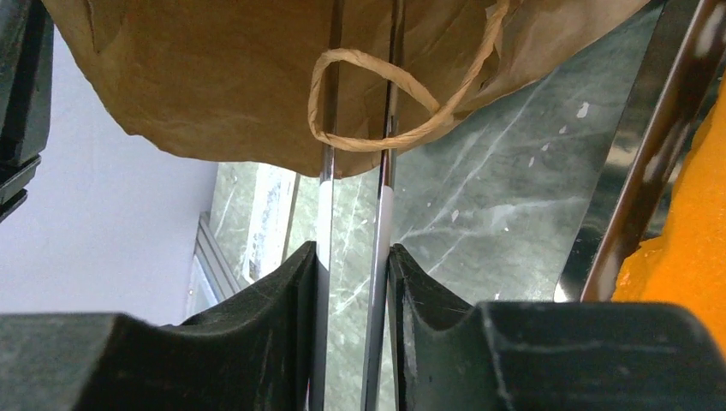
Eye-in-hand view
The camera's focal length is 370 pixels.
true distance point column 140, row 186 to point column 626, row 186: 529 mm
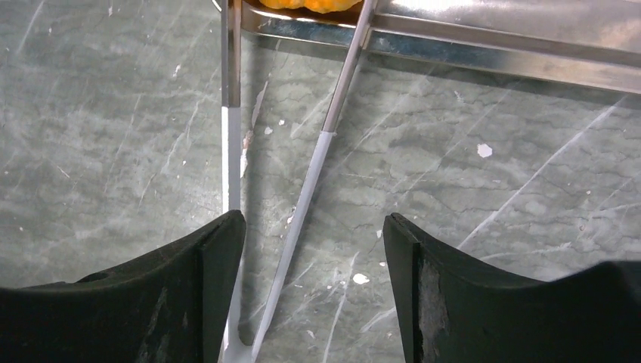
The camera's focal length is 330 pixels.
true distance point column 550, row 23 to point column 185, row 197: 205 mm
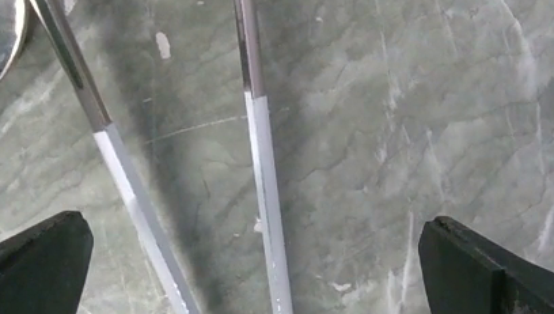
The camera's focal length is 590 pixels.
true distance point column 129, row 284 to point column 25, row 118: 65 mm
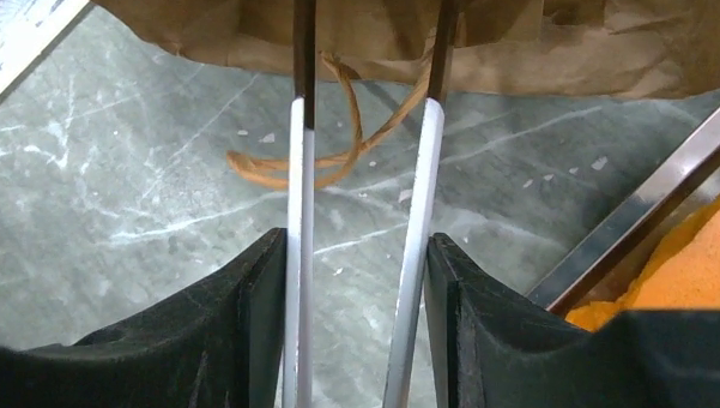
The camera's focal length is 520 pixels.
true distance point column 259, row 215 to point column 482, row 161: 103 mm
